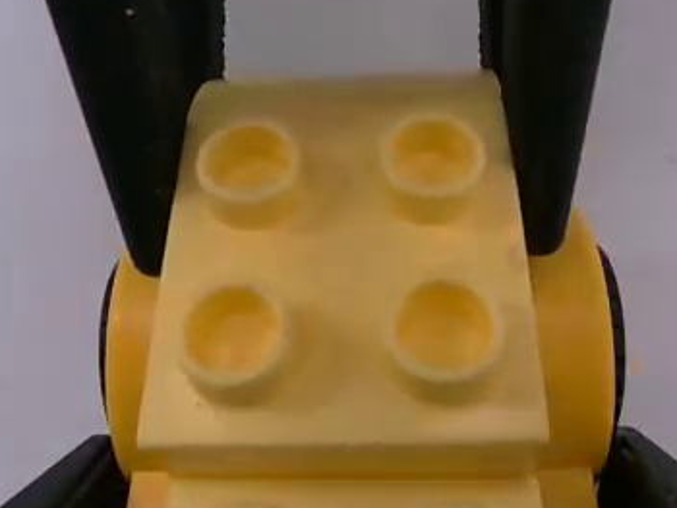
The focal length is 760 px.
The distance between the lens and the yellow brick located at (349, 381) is 0.063 m.
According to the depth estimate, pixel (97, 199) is 0.133 m from the camera.
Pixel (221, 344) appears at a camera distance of 0.066 m.
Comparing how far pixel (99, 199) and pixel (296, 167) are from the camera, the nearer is pixel (296, 167).
